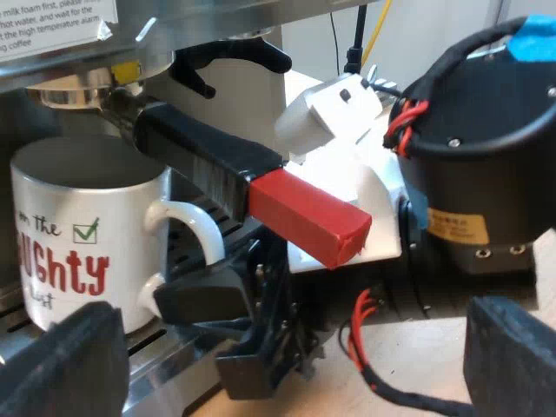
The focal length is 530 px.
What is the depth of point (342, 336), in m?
0.395
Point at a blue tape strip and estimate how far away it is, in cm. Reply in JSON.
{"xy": [533, 43], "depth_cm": 19.0}
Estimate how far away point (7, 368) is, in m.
0.088
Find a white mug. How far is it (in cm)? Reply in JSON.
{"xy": [93, 208], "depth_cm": 25.9}
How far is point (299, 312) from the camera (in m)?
0.237
